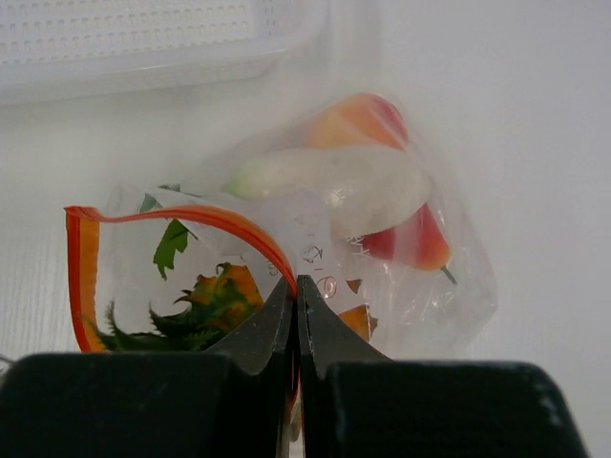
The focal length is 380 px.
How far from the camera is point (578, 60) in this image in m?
0.37

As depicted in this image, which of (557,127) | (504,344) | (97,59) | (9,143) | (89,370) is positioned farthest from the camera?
(557,127)

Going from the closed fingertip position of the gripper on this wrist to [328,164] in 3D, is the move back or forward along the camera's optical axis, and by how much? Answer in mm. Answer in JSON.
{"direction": "forward", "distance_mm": 114}

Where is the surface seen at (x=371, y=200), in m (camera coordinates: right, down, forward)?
(0.047, -0.022, 0.265)

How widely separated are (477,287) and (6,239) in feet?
1.30

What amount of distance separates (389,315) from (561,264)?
185mm

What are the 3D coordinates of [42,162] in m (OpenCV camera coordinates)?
(-0.216, -0.057, 0.303)

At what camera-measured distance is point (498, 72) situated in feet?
1.18

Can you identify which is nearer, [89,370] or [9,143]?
[89,370]

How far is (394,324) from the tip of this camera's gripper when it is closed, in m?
0.18

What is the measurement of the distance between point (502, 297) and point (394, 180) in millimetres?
165

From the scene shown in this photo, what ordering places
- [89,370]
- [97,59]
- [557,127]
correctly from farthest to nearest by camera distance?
[557,127] > [97,59] > [89,370]

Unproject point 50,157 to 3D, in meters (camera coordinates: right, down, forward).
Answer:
(-0.210, -0.061, 0.304)

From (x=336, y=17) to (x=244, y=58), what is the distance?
0.524 ft

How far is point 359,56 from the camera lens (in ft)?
1.12

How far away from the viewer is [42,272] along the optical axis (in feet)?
0.97

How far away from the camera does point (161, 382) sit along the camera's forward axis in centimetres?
3.2

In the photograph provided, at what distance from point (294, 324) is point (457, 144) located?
0.31m

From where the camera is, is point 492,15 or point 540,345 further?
point 492,15

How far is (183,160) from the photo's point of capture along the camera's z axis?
1.038 feet

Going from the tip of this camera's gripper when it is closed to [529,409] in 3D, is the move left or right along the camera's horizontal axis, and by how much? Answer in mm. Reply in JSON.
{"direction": "right", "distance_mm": 23}

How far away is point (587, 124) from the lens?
36.5 centimetres

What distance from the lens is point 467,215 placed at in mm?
341

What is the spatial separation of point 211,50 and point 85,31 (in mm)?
168

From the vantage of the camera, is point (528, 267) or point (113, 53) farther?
point (528, 267)

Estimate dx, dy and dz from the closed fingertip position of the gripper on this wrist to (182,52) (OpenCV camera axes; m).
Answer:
(-0.070, -0.129, 0.074)

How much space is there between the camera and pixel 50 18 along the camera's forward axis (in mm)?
311
